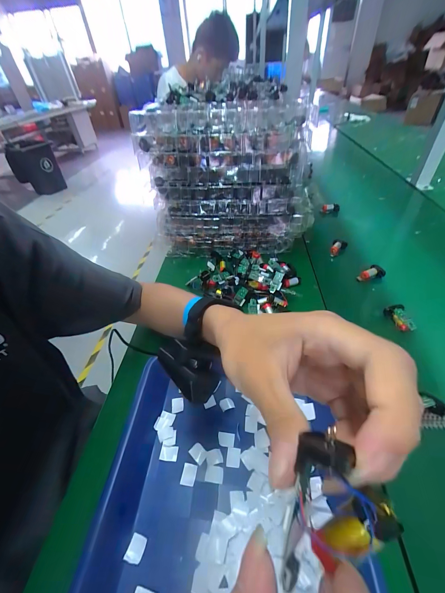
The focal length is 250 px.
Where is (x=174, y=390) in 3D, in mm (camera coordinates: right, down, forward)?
(-66, 131, 344)

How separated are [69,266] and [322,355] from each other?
26.0 centimetres

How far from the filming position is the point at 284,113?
0.437 metres

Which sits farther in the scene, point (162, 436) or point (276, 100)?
point (276, 100)

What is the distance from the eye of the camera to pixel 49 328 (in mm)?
267

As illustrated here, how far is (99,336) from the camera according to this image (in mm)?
1405

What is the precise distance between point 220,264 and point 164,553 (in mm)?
453

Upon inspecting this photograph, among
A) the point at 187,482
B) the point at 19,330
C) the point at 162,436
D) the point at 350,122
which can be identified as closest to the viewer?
the point at 19,330

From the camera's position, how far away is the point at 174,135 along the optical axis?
44.0 cm

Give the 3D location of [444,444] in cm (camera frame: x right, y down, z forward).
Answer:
(30.4, 20.3, 33.8)

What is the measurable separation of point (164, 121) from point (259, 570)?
1.850ft

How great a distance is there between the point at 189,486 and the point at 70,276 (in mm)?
260

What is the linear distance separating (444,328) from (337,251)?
30.2cm

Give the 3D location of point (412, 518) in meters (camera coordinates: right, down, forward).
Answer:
(0.249, 0.292, 0.323)

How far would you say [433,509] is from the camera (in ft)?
1.045

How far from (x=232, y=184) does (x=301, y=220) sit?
0.161 meters

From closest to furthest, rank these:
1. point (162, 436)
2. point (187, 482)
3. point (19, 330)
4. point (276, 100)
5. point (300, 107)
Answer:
point (19, 330) → point (187, 482) → point (162, 436) → point (300, 107) → point (276, 100)

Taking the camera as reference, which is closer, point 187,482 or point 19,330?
point 19,330

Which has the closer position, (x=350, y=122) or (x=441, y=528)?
(x=441, y=528)

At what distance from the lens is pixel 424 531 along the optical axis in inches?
12.31

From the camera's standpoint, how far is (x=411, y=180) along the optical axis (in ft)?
2.752

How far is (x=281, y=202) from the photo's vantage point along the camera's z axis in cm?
49.3

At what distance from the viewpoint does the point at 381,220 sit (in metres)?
0.798
